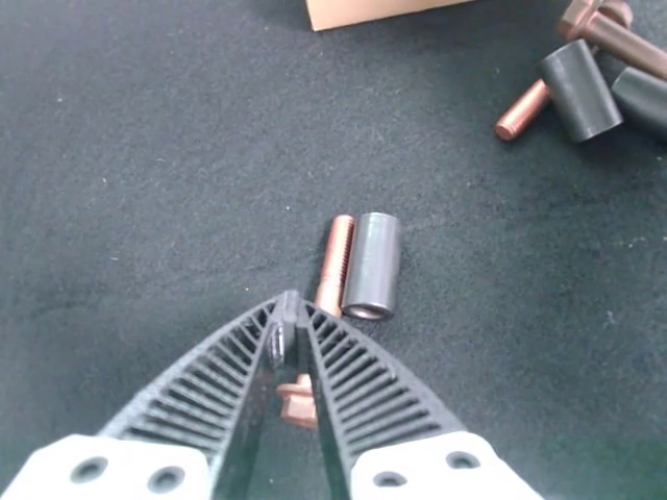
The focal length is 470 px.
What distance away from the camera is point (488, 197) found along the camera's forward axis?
0.178 metres

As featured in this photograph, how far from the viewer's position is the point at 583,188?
0.568 feet

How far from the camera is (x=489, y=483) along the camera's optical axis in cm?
7.1

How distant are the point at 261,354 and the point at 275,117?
5.34 inches

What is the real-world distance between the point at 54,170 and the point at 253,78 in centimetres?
10.0

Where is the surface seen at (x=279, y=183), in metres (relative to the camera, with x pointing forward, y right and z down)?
(0.195, -0.022, -0.028)

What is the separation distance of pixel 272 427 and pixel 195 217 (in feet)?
0.296

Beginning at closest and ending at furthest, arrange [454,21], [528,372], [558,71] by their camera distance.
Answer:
[528,372] → [558,71] → [454,21]

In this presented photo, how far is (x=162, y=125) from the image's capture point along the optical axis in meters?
0.219

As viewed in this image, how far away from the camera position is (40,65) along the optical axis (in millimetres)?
252

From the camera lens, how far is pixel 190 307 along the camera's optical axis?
176 mm

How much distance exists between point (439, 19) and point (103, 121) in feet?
0.545

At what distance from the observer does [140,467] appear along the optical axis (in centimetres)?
7.0

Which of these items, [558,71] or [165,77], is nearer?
[558,71]

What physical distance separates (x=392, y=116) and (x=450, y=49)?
1.77 inches

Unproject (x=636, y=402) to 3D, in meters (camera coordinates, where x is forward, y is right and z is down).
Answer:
(0.140, 0.090, 0.045)

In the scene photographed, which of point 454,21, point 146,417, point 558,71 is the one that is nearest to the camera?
point 146,417

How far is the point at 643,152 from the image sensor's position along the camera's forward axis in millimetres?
176

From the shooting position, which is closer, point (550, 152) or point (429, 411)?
point (429, 411)

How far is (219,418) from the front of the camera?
8.6 centimetres

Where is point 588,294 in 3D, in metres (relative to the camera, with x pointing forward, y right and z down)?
(0.156, 0.084, 0.014)

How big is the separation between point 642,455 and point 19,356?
0.211 meters

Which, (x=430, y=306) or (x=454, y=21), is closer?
(x=430, y=306)
